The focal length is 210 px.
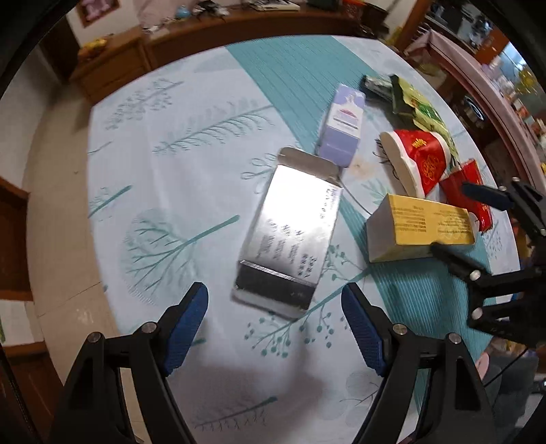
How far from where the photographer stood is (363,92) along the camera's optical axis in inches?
9.46

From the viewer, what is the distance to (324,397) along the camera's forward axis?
0.488 feet

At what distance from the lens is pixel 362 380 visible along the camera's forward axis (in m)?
0.154

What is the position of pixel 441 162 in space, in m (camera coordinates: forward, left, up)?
(0.178, -0.200, 0.081)

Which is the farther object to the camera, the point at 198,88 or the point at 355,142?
the point at 198,88

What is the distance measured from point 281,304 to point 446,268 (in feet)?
0.677

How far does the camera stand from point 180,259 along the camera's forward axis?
16.9cm

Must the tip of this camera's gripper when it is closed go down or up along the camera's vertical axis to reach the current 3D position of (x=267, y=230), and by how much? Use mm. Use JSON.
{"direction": "up", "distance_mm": 36}

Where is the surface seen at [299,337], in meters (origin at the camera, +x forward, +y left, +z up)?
(0.162, -0.023, -0.091)

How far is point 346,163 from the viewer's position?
0.593 feet

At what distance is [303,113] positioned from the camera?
21.6 cm

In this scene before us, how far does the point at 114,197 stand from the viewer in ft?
0.579

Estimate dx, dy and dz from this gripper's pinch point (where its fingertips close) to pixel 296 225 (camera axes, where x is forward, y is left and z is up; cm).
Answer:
(3.7, -2.0, 3.9)

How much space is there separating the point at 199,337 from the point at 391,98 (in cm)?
36.7

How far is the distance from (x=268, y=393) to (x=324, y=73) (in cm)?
40.1

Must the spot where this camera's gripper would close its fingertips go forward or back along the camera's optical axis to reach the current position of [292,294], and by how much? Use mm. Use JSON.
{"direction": "forward", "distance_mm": 26}

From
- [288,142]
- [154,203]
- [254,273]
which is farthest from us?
[288,142]

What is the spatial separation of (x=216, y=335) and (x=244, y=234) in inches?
3.59

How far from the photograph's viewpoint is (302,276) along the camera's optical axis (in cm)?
15.9

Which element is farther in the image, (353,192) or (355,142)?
(353,192)

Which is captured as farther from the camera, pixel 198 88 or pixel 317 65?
pixel 317 65

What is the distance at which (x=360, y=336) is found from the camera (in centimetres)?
8.6

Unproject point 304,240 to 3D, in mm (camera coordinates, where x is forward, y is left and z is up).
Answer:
(166, -26, -8)

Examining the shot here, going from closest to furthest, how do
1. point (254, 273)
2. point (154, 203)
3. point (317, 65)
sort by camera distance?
point (254, 273) → point (154, 203) → point (317, 65)

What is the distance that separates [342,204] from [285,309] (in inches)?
4.35

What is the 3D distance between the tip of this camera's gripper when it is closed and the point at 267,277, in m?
0.027

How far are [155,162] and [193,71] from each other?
0.548 feet
